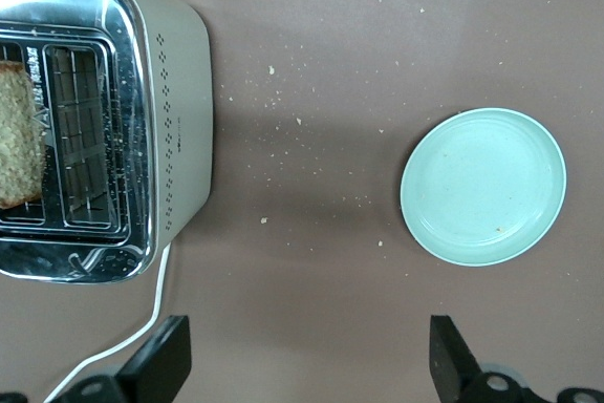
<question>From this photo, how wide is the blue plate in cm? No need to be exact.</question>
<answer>20 cm</answer>
